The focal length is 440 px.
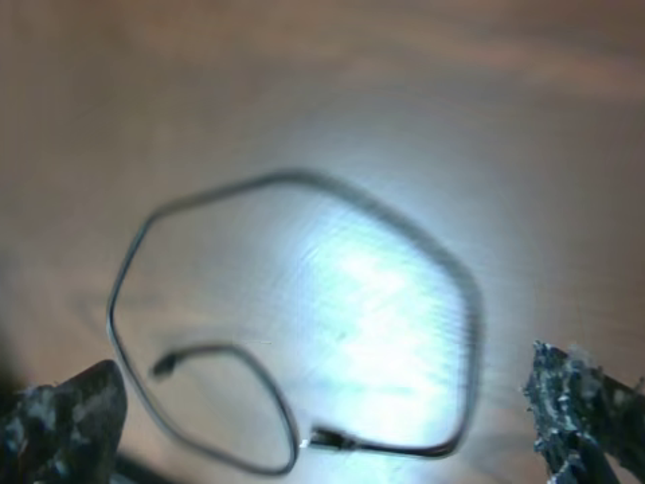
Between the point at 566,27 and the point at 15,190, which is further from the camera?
the point at 15,190

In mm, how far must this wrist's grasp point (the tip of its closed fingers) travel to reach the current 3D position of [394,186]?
155

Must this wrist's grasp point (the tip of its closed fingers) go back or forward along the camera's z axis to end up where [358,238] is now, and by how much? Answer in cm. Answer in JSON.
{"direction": "forward", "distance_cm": 15.5}

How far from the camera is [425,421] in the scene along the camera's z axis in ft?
0.91

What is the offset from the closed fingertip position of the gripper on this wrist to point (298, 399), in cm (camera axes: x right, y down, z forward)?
(-1.5, 7.9, 21.9)

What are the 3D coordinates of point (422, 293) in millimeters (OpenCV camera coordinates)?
(56, 29, 247)

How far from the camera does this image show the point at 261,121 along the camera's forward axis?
0.25m

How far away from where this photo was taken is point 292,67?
0.751ft

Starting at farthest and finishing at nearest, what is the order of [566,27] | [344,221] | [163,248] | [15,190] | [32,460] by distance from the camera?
[15,190]
[163,248]
[344,221]
[566,27]
[32,460]

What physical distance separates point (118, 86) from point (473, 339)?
10.50 inches

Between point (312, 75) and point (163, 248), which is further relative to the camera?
point (163, 248)

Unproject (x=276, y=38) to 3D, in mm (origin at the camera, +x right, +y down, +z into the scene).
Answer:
(-24, -106, 226)

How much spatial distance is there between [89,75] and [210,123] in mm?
97

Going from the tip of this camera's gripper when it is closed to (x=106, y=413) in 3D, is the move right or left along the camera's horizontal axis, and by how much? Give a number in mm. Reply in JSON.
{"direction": "left", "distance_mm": 44}

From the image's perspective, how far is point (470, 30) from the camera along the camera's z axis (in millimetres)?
192

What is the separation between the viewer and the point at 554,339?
0.745 ft

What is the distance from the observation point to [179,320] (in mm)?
333

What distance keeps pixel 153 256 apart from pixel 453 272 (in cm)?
21.2

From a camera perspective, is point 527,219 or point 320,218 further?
point 320,218

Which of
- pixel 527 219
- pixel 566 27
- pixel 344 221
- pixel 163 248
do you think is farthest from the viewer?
pixel 163 248

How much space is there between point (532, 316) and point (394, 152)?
111 mm

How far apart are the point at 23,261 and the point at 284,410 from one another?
0.27 m

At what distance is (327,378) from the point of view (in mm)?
296

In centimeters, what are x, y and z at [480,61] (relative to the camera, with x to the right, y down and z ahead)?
(7.1, -8.1, 19.5)

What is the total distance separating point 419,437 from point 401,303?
9.8cm

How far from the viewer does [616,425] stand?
7.2 centimetres

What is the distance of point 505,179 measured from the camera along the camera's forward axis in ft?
0.69
